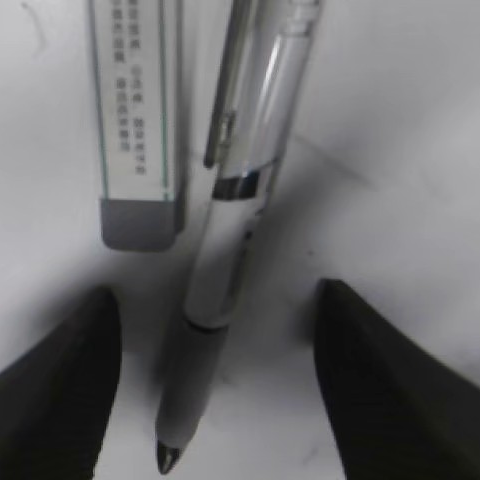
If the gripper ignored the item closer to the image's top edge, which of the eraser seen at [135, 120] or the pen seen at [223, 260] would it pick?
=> The pen
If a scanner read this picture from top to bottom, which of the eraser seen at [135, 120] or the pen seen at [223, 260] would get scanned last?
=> The pen
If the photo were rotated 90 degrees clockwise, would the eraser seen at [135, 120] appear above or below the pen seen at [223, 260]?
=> Above
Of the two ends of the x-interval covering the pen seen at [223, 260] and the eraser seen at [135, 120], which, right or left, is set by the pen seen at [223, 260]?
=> Right
